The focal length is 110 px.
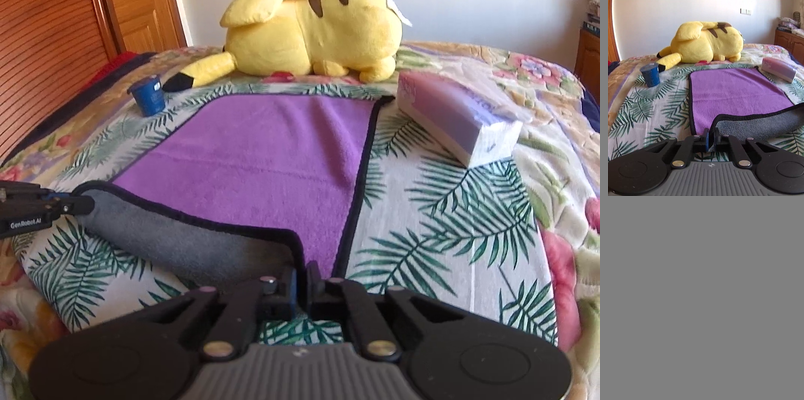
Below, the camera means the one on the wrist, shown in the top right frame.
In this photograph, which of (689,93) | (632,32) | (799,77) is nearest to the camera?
(689,93)

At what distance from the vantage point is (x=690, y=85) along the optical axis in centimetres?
33.1

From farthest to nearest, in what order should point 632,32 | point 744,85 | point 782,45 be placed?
point 782,45, point 632,32, point 744,85

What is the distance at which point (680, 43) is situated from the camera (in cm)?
46.6

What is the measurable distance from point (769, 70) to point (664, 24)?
1.427m

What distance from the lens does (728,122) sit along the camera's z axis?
163 millimetres

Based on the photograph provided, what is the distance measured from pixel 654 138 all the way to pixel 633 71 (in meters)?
0.465

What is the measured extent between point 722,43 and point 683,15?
43.27 inches

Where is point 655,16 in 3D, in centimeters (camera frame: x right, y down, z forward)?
(-68.8, -109.3, 107.5)

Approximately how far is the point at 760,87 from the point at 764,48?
71.0 centimetres

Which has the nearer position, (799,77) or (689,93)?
(689,93)

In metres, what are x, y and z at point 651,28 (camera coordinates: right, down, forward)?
(-0.751, -0.947, 1.177)

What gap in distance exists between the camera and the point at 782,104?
9.90 inches

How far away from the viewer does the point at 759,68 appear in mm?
451

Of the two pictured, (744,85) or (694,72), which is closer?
(744,85)

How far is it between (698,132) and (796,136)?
0.209 meters

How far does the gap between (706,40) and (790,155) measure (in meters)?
0.554

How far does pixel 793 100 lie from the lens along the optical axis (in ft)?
0.879

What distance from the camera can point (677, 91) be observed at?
31.7 cm

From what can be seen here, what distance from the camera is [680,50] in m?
0.479

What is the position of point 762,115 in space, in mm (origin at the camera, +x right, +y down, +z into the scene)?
(100, 31, 181)

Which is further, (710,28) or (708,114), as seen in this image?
(710,28)

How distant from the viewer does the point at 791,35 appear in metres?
1.049
